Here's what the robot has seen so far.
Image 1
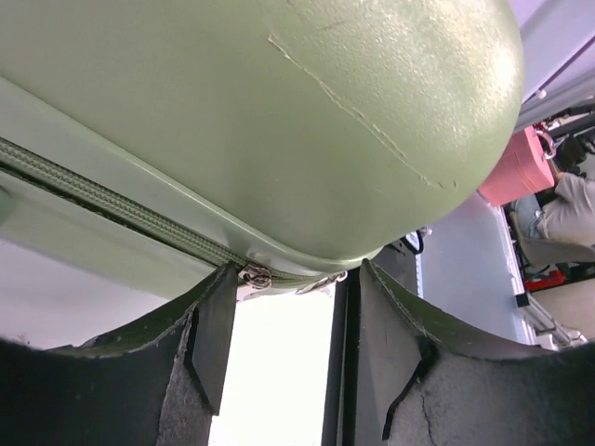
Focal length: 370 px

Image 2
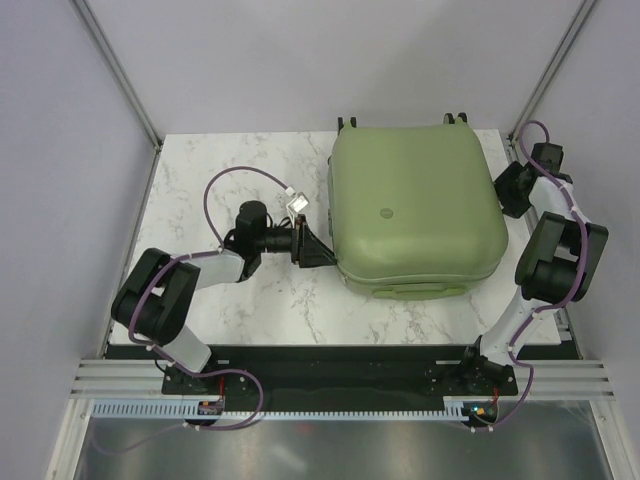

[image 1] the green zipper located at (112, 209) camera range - 12.8 cm
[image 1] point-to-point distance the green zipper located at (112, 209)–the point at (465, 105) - 11.8 cm
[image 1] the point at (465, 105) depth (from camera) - 9.4 cm
